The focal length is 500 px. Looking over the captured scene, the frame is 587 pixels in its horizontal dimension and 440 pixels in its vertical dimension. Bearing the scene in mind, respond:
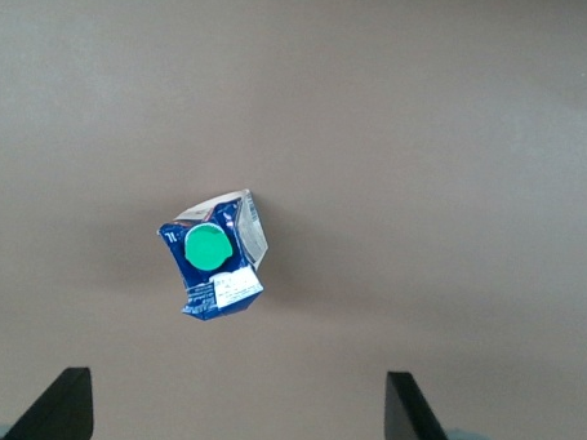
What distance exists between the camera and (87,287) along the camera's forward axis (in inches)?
21.89

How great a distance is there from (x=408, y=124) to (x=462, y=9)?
0.451 feet

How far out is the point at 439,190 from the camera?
1.842ft

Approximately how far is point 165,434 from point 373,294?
0.946 ft

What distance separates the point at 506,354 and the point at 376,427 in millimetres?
172

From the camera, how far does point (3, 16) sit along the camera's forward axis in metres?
0.520

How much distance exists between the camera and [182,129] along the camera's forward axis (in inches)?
21.33

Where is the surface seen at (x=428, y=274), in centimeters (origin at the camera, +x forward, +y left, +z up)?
(57.1, -15.3, -6.1)

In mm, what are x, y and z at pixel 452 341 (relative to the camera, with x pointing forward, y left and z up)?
(580, -181, -138)

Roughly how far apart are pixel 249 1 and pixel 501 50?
281 millimetres

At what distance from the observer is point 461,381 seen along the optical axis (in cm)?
58.6

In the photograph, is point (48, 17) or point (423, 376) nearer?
point (48, 17)

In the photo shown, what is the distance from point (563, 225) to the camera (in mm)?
572

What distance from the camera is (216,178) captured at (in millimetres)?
549

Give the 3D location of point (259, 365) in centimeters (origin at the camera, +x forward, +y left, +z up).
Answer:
(57.4, 3.8, -16.6)

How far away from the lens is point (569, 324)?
23.00 inches

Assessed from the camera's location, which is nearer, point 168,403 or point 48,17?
point 48,17

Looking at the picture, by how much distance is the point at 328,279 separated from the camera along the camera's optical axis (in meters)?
0.567

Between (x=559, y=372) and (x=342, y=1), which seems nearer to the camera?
(x=342, y=1)

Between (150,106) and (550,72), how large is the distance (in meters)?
0.443

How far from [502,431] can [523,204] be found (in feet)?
0.871
